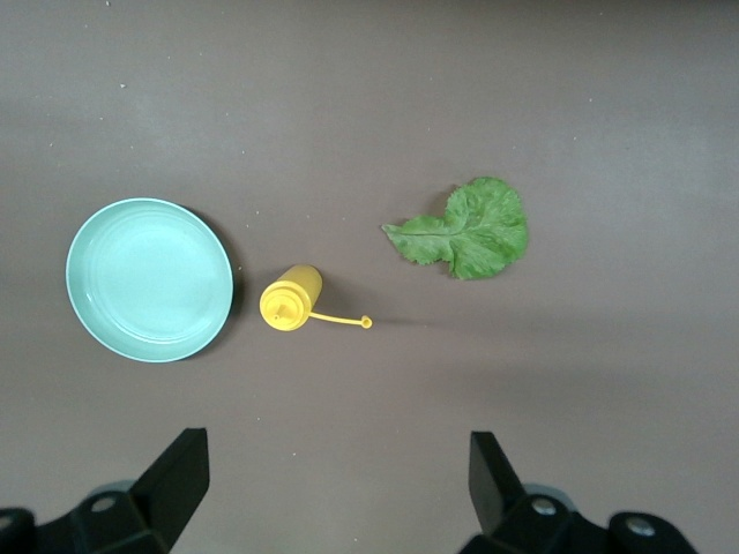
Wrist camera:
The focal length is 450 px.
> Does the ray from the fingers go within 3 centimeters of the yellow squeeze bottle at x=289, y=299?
No.
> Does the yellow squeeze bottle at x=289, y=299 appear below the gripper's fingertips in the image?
No.
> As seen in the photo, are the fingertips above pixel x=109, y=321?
No.
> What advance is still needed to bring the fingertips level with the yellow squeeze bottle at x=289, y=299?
241 millimeters.
